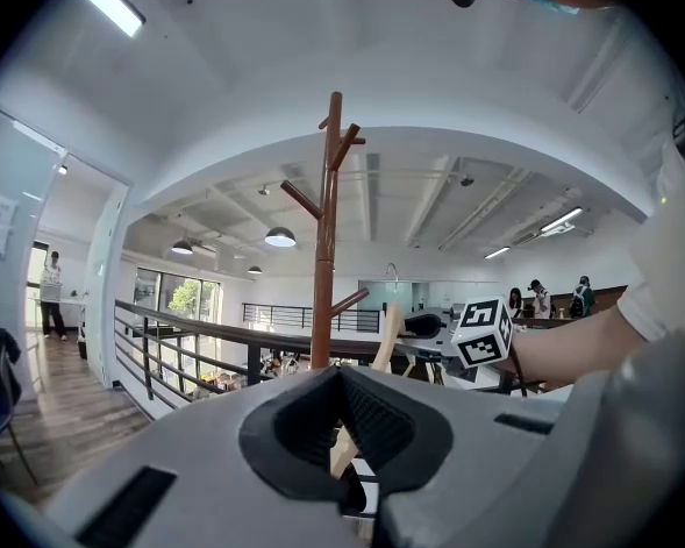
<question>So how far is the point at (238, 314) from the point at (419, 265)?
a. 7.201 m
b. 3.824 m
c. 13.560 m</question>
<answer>a</answer>
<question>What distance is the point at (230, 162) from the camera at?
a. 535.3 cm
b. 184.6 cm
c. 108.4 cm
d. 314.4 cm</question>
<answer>c</answer>
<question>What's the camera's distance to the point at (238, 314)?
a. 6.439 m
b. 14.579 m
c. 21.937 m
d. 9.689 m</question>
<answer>a</answer>
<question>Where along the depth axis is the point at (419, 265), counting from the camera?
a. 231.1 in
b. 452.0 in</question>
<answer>a</answer>
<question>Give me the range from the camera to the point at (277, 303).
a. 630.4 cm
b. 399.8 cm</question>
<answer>a</answer>
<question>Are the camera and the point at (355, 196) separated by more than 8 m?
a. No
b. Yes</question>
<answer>a</answer>
